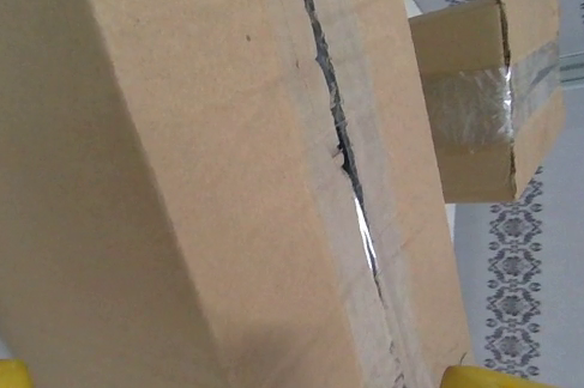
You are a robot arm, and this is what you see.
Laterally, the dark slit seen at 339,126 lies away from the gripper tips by 3.0 centimeters to the right.
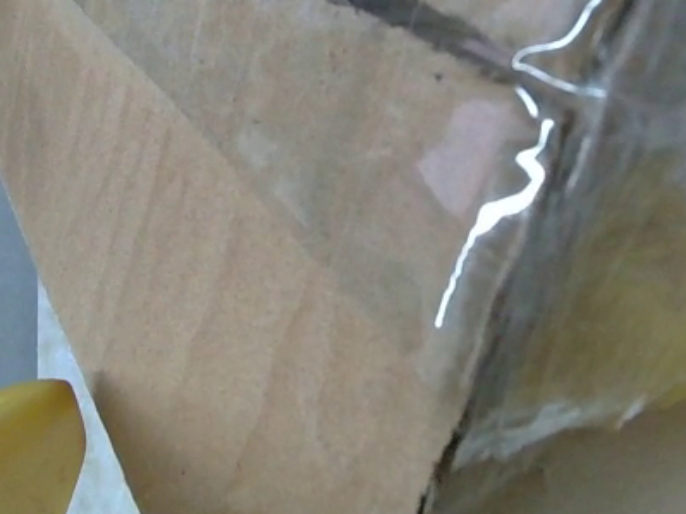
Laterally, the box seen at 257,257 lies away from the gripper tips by 1.7 centimeters to the left.
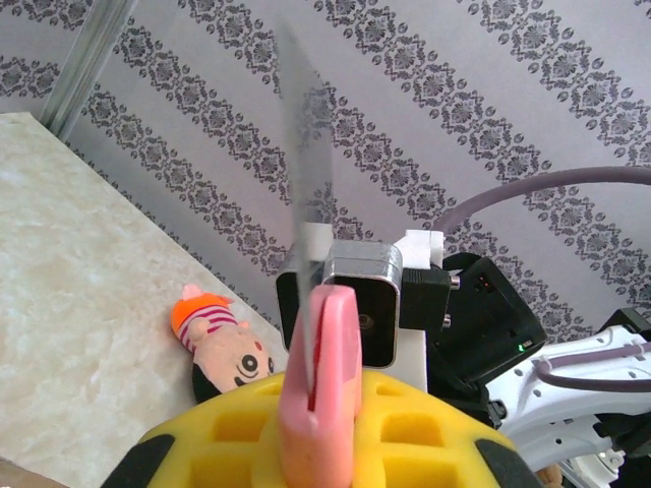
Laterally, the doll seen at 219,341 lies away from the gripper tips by 12.8 centimeters to the left.
